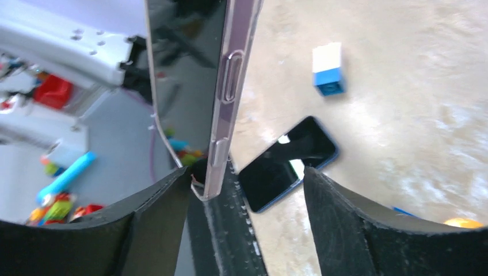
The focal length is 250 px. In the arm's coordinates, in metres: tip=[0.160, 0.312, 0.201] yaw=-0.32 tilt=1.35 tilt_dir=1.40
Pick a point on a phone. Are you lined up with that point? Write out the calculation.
Phone: at (305, 148)
Where the gripper would land if it went straight down: (245, 185)
Error right in the image ≈ -0.021 m (measured parallel to the ground, though from here the point appears right of the landing spot)
Error up in the image ≈ 0.101 m
Image right, in the arm's axes = (cos(yaw), sin(yaw)) = (cos(-0.32), sin(-0.32)) = (0.949, -0.315)
Image up, in the arm's axes = (-sin(yaw), cos(yaw)) = (0.315, 0.949)
Move = error right × image right + error up × image up = -0.021 × (0.949, -0.315) + 0.101 × (0.315, 0.949) = (0.012, 0.102) m
Goal = tip + move = (0.160, 0.312) + (0.012, 0.102) = (0.172, 0.414) m
Distance to move = √(0.012² + 0.102²) = 0.103 m
Lined up (within 0.02 m)? 0.103 ≥ 0.02, so no
